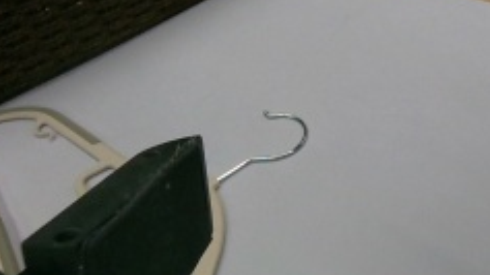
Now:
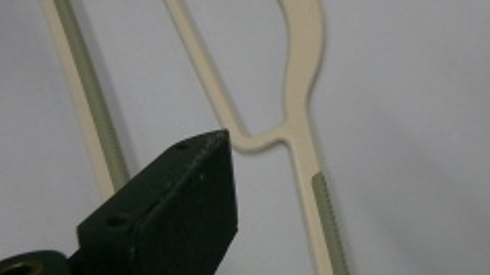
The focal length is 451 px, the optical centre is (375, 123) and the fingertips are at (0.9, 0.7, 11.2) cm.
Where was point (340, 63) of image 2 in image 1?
[239, 244]
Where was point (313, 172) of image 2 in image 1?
out of view
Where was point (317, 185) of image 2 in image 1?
out of view
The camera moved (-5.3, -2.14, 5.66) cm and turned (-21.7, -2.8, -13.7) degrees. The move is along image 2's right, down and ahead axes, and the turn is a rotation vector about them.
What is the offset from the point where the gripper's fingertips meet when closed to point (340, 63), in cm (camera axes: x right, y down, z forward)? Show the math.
Match in image 1: (239, 244)
Lens distortion: small
Without the rotation = (239, 244) rotated by (21.7, 2.8, 13.7) degrees = (261, 39)
Parallax in x = 261 - 340 = -79 px
Pixels from centre = 261 - 375 = -114 px
Depth = (focal length × move right - pixels from centre × move ahead) / parallax = (451 × (-5.3) - (-114) × 5.66) / (-79) = (-2390.3 - (-645.24)) / (-79) = -1745.06 / (-79) = 22.1 cm
Right of the camera = (x - centre x) × depth / focal length = (340 - 375) × 22.1 / 451 = -1.7 cm
Down from the camera = (y - centre y) × depth / focal length = (63 - 123) × 22.1 / 451 = -2.9 cm
From the fingertips = (right, down, depth) - fingertips = (-1.7, -2.9, 22.1) - (0.9, 0.7, 11.2) = (-2.6, -3.6, 10.9) cm
Between the fingers? no
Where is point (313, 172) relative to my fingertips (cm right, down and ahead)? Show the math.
Match in image 1: out of view, so can't triangulate
Depth by eye ≈ 19.0 cm
Right of the camera = (x - centre x) × depth / focal length = (313 - 375) × 19.0 / 451 = -2.6 cm
Down from the camera = (y - centre y) × depth / focal length = (172 - 123) × 19.0 / 451 = 2.1 cm
From the fingertips = (right, down, depth) - fingertips = (-2.6, 2.1, 19.0) - (0.9, 0.7, 11.2) = (-3.5, 1.4, 7.8) cm
Between the fingers? no
